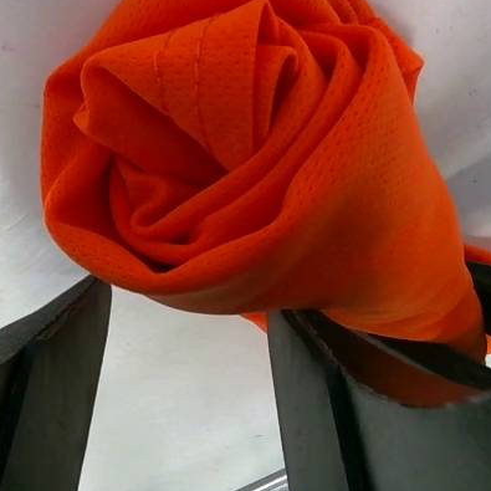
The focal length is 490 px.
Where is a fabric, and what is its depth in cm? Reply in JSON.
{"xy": [240, 168], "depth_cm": 9.0}
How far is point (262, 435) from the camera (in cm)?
29.3
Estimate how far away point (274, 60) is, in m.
0.084
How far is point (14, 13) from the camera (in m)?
0.095
